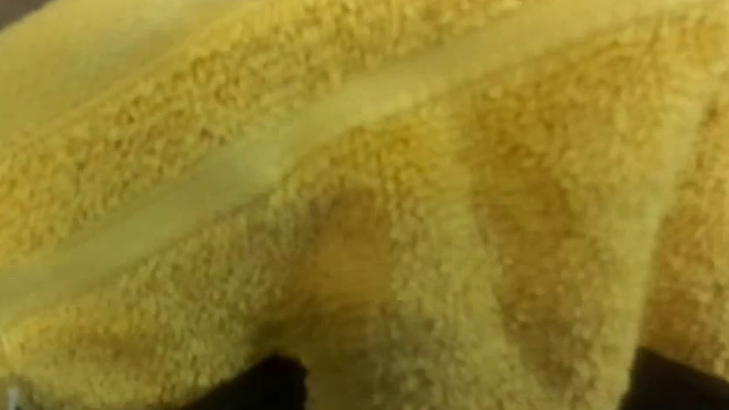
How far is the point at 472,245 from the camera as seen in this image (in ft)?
0.407

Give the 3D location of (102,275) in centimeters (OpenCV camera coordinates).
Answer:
(-5.0, 1.3, 11.7)

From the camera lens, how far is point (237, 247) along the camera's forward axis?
0.119 metres

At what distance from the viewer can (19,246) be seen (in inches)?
4.50

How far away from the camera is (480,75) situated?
119 millimetres

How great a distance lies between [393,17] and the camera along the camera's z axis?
113 millimetres

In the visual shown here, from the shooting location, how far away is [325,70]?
0.115m

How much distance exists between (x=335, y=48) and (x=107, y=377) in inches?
3.03

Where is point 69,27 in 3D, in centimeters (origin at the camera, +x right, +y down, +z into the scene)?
(-5.3, -3.2, 11.2)

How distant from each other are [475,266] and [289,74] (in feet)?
0.166

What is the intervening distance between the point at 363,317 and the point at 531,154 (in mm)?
44

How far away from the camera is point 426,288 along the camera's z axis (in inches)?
4.80

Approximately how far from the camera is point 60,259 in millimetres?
116

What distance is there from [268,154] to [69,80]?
0.038 meters

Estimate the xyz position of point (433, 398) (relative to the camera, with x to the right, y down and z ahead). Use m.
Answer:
(0.014, 0.039, 0.126)

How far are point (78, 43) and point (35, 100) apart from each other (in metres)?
0.013

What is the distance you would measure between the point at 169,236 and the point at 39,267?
0.025m

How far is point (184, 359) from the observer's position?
4.86 inches
